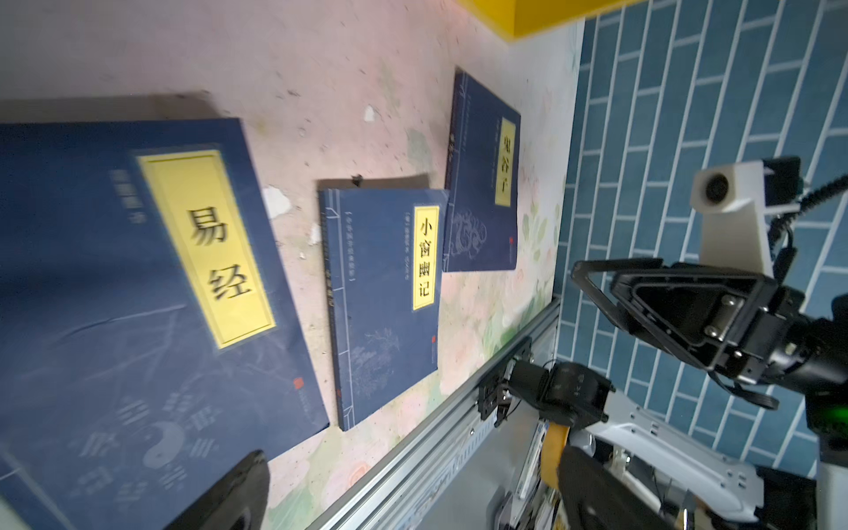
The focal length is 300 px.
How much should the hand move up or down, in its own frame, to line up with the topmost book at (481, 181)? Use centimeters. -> It's 3.3 cm up in the gripper's frame.
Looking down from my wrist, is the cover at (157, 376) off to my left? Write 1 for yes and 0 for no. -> 1
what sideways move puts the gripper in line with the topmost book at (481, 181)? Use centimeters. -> 7.6 cm right, roughly.
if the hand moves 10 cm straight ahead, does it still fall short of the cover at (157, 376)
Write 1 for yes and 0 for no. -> 0
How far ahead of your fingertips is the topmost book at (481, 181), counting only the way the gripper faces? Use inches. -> Approximately 11.2 in.
